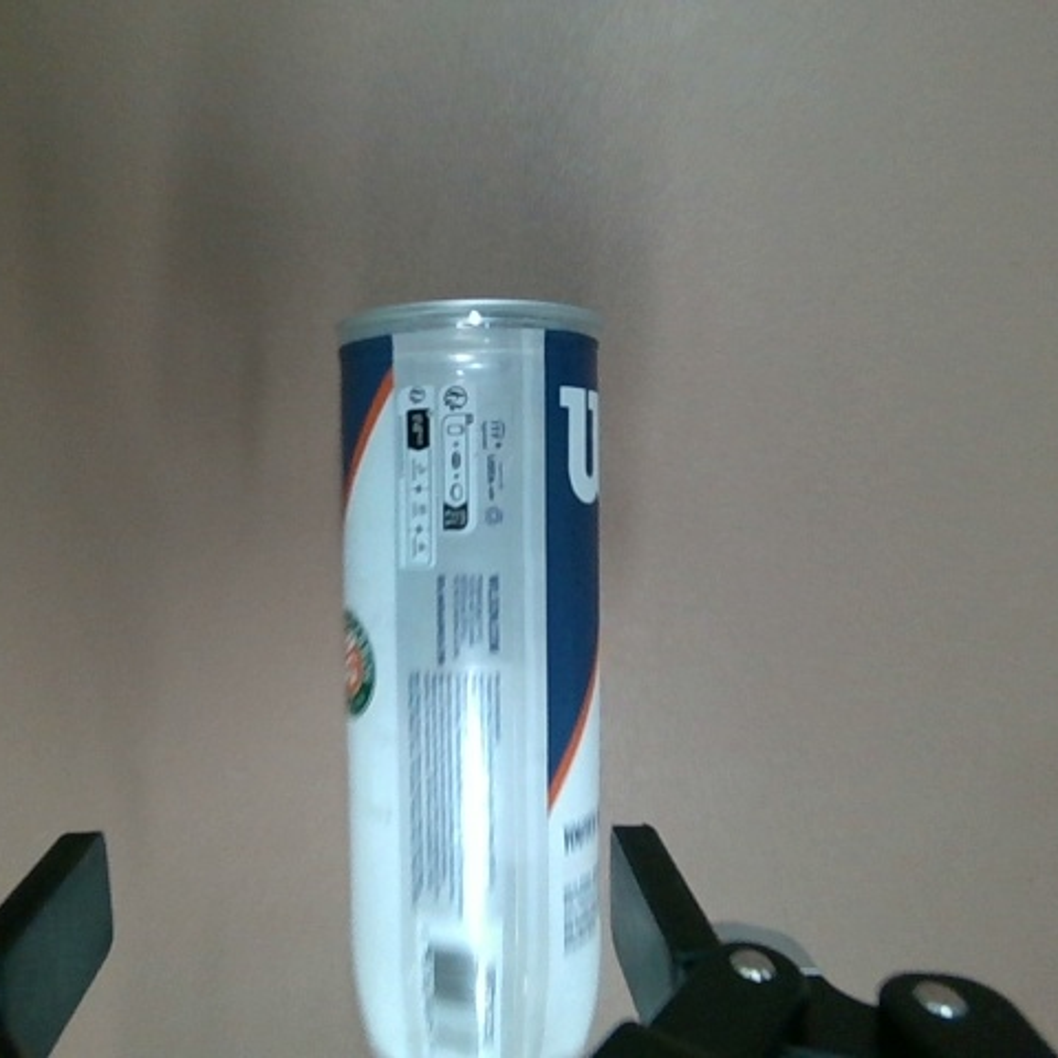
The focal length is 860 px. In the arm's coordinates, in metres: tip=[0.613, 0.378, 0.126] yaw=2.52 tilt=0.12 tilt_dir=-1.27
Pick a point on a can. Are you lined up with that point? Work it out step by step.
Can: at (468, 395)
Going straight down, the gripper lands at: (374, 807)
Gap right in the picture ≈ 0.022 m
Gap up in the picture ≈ 0.087 m
Picture right, in the arm's axes = (cos(yaw), sin(yaw)) = (cos(2.52), sin(2.52)) = (-0.813, 0.582)
Picture up, in the arm's axes = (-sin(yaw), cos(yaw)) = (-0.582, -0.813)
Move = gap right · picture right + gap up · picture up = 0.022 · (-0.813, 0.582) + 0.087 · (-0.582, -0.813) = (-0.069, -0.058) m
Target = tip + move = (0.613, 0.378) + (-0.069, -0.058) = (0.544, 0.320) m
Length of the move = √((-0.069)² + (-0.058)²) = 0.090 m
Lined up (within 0.02 m)? 0.090 ≥ 0.02, so no
